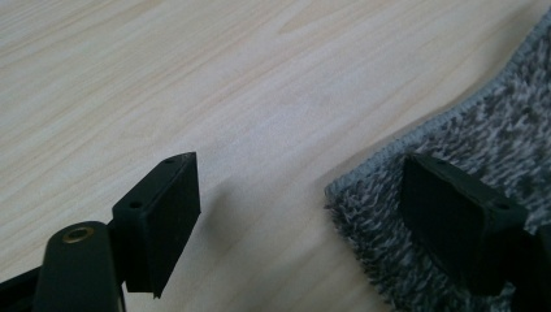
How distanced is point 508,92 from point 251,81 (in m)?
0.096

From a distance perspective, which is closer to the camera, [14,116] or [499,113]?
[499,113]

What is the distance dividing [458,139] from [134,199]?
100mm

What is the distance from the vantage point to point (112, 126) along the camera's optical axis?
0.409 ft

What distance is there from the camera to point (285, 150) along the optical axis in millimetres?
115

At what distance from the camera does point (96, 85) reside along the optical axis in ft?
0.434

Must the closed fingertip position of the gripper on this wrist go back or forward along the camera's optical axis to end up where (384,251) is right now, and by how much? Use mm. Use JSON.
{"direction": "back", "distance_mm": 27}

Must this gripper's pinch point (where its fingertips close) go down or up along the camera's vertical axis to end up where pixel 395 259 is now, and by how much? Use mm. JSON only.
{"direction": "down", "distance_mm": 25}

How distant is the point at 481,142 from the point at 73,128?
0.164 meters

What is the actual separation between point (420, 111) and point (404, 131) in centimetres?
1.3

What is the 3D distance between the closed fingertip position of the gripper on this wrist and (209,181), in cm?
3.7

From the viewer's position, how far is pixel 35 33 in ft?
0.479

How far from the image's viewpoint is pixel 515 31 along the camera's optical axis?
124 mm

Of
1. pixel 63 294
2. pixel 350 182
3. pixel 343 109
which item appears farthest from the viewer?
pixel 343 109

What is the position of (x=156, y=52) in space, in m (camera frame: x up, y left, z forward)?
(0.050, 0.057, 0.135)

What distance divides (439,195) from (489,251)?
17 mm

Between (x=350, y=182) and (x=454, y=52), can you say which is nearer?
(x=350, y=182)

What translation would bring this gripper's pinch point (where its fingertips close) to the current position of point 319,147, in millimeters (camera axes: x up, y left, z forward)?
(10, -7, 2)

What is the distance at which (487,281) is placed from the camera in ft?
0.211

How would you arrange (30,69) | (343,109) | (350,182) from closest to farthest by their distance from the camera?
(350,182)
(343,109)
(30,69)

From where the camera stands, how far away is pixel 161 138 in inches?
4.77

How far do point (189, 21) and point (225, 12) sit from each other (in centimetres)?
1.9

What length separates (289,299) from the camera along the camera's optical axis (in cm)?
9.8

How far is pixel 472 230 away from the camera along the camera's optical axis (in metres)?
0.065

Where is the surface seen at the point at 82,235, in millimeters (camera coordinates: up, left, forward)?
(-18, 42, 61)

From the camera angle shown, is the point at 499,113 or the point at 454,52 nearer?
the point at 499,113

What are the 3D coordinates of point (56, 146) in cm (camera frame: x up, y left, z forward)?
(0.4, 9.7, 12.4)
